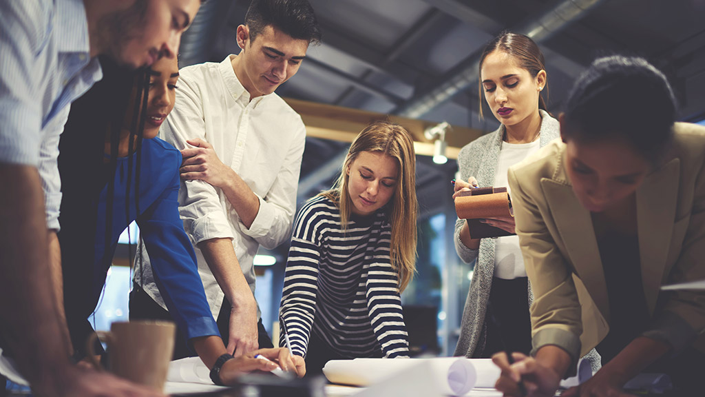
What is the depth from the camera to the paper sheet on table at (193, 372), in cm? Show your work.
Opposite edges: (167, 379), (213, 382)
Physical size parallel to the image plane ≈ 10.0 cm
Size in the image = √((213 − 167)² + (382 − 379)²) = 46 px
Focal length ≈ 540 px
Distance from the camera = focal length × physical size / size in the image = 540 × 10.0 / 46 = 117.4 cm
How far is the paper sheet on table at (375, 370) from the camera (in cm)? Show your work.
Opposite edges: (325, 377), (497, 377)
Physical size parallel to the image plane ≈ 35.3 cm
Size in the image = 497 − 325 = 172 px
Distance from the camera = focal length × physical size / size in the image = 540 × 35.3 / 172 = 110.8 cm
